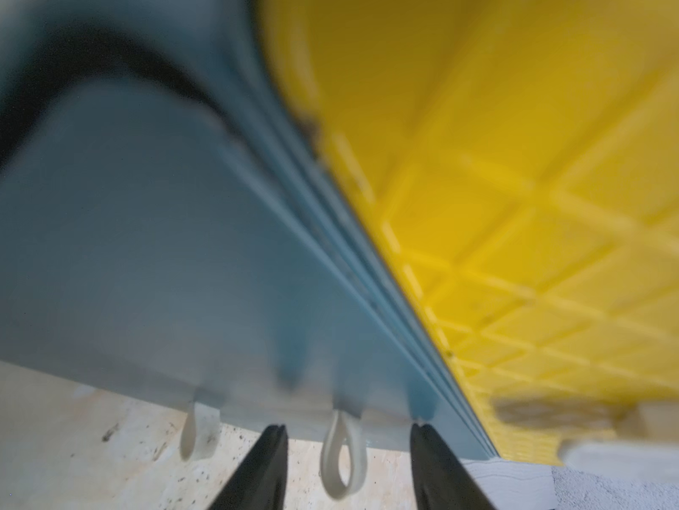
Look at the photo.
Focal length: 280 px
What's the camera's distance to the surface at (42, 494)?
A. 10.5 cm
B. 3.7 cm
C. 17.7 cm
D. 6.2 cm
A.

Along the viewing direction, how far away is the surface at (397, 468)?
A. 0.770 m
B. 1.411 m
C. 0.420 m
C.

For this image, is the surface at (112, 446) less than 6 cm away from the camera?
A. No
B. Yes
A.

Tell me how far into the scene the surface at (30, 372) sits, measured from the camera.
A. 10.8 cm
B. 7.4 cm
A.

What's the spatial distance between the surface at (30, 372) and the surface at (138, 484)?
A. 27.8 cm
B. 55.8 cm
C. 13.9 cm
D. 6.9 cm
D.

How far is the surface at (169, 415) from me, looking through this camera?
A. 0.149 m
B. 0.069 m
A.

